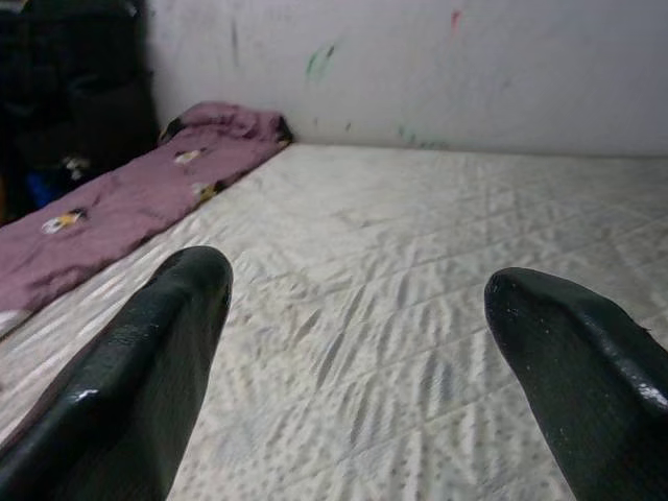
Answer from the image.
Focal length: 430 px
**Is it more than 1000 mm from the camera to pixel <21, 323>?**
no

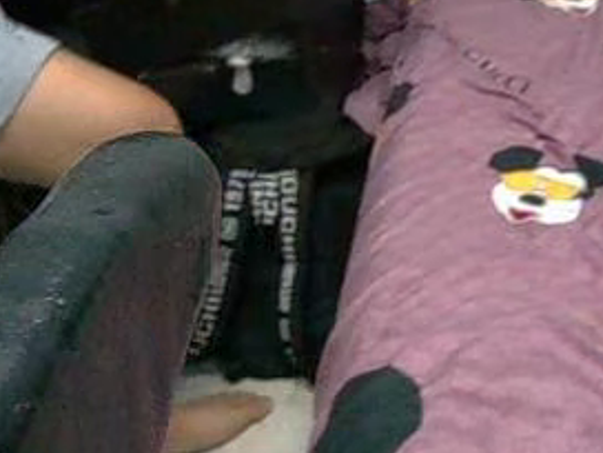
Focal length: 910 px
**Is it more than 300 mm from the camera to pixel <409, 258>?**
yes

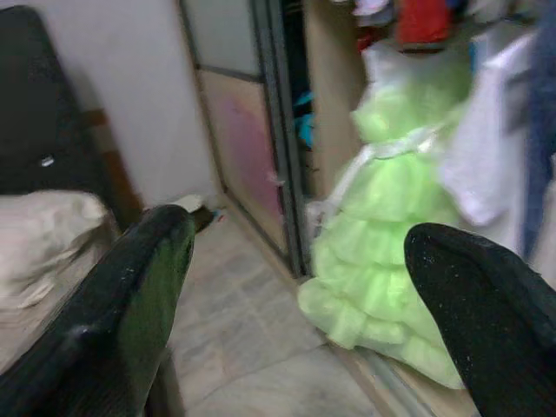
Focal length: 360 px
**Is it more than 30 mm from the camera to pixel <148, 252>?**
yes

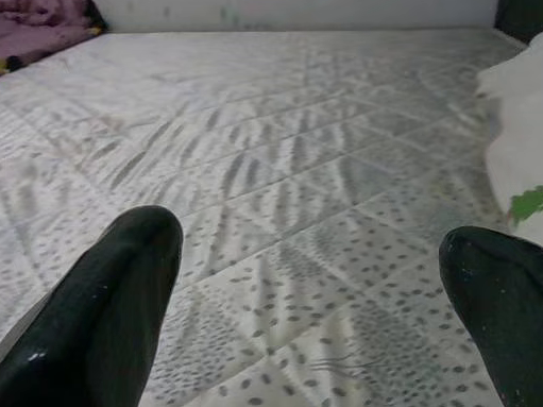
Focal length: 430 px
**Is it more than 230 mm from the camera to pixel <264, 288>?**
yes

